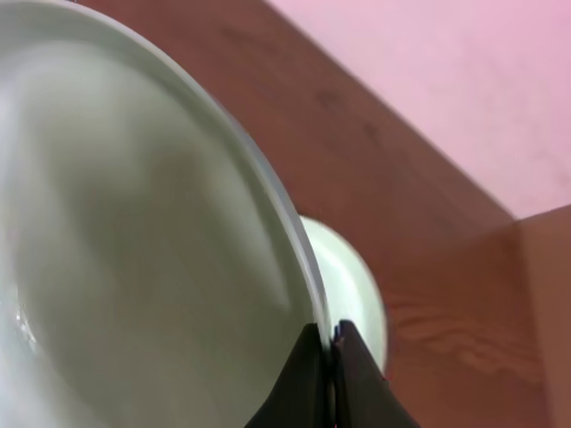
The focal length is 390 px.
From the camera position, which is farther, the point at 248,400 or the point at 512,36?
the point at 512,36

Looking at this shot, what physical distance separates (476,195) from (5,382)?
73.0 cm

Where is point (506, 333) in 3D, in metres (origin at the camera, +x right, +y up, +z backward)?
(0.352, -0.191, -0.585)

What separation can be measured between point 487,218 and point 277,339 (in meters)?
0.707

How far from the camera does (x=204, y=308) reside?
104 millimetres

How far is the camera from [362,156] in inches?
20.11

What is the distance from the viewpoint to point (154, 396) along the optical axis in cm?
11.8

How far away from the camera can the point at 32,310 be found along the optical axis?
0.409 feet

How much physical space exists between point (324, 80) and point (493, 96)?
0.842 ft

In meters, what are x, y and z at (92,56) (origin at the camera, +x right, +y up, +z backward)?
(-0.048, 0.039, -0.099)

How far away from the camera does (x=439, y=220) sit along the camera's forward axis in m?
0.578

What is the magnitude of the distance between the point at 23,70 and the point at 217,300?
7.9cm

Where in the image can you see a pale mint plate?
(98, 238)

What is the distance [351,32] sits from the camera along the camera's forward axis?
0.502 m

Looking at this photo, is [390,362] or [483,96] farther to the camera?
[483,96]

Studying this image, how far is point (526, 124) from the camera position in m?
0.574

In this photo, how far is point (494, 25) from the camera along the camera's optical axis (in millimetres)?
457

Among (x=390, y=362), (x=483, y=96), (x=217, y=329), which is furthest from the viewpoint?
(x=483, y=96)
